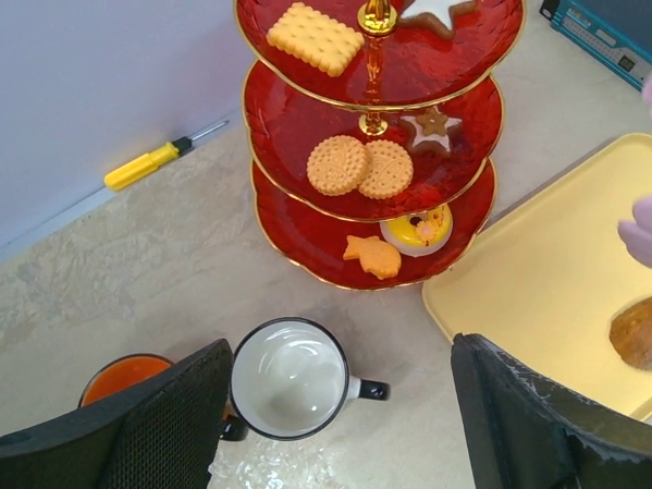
Trimming a strip off just one side edge, which side, right or left, would you crop to cut out the tan biscuit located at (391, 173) but keep the orange mug located at (131, 369)?
[a] left [b] right
[b]
A list of the two items meant to run from right to left was accidentally written left to right. Which item heads that mistaken list, the tan biscuit or the orange mug located at (131, 369)?
[a] the orange mug [b] the tan biscuit
[a]
